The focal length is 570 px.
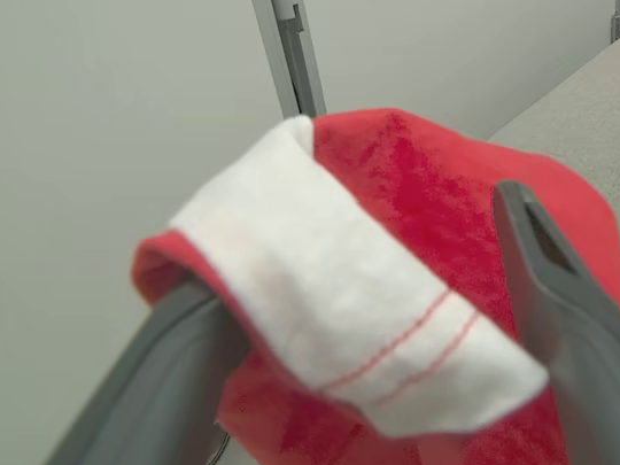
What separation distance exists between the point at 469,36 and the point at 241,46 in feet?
1.547

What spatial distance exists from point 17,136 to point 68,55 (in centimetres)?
8.2

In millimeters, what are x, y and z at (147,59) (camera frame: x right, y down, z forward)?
(-161, -173, 570)

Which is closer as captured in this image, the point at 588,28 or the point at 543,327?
the point at 543,327

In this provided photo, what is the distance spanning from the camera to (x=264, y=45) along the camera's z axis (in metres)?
0.654

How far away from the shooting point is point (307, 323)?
0.086 m

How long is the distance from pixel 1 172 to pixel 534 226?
0.525 m

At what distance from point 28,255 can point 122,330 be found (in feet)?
0.423

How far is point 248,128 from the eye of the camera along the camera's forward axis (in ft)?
2.193

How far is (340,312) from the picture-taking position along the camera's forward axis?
8.5 centimetres

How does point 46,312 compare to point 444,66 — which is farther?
point 444,66

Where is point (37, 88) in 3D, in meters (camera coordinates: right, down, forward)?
(-0.236, -0.126, 0.515)

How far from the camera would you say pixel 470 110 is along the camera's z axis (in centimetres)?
98.5

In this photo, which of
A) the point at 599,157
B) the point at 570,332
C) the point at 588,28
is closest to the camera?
the point at 570,332

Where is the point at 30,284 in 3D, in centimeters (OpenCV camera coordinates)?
(-25.2, 4.4, 56.2)

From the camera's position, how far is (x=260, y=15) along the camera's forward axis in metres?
0.639

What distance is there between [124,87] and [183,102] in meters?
0.064

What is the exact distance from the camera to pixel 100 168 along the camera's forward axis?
573 mm

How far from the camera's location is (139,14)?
0.551 m

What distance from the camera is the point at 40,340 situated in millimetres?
583

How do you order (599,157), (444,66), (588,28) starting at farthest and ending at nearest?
(588,28), (444,66), (599,157)

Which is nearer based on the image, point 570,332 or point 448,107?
point 570,332
